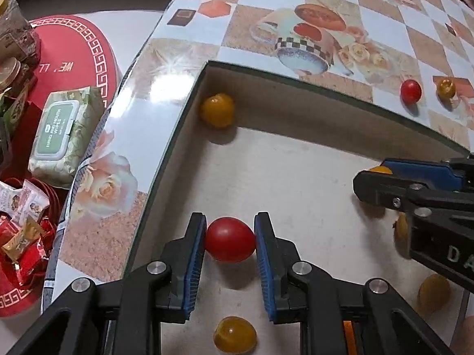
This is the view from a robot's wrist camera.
Width of the yellow-orange tomato at (218, 109) please. Answer in mm. Answer: 21 mm
closer to camera: the yellow-orange tomato at (218, 109) or the red tomato at (229, 238)? Answer: The red tomato
